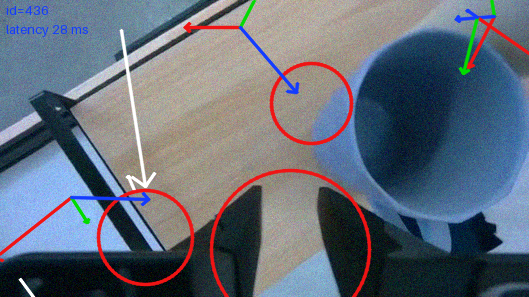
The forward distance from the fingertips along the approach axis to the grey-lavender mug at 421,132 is 7 centimetres.
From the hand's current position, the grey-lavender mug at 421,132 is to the right.
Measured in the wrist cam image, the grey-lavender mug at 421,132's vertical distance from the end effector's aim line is 1 centimetre up.
